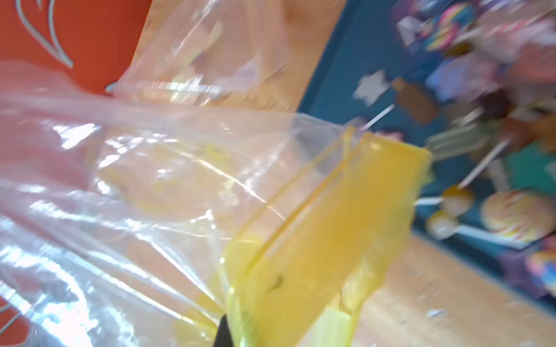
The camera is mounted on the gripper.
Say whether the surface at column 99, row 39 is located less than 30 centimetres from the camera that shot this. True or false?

False.

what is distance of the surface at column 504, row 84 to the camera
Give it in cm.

16.2

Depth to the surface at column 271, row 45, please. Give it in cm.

28.8

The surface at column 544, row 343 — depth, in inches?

6.5

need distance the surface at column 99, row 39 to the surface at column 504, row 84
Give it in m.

0.537

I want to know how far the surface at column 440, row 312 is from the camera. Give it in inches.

7.4

